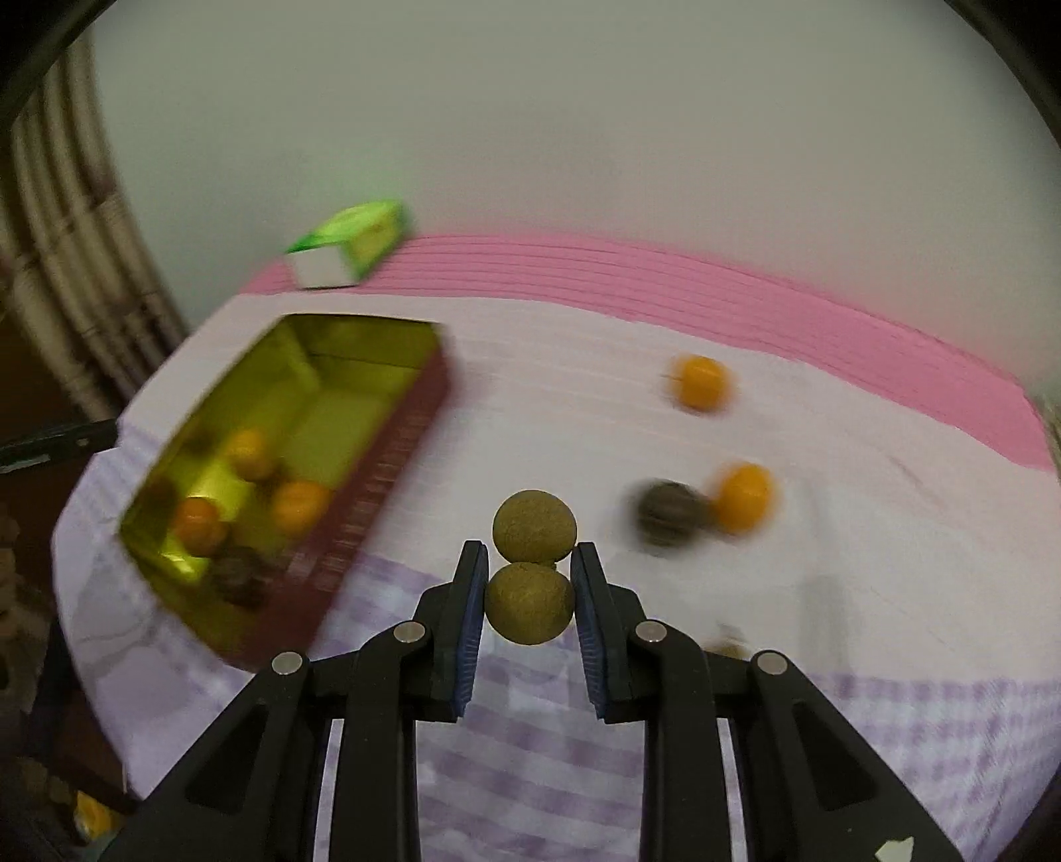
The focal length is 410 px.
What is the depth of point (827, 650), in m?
0.153
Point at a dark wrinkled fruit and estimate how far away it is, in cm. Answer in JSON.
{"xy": [672, 510], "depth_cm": 18.5}
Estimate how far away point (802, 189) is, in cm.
27.7
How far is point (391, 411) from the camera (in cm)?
21.8
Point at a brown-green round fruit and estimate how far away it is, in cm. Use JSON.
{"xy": [528, 597], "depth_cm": 9.9}
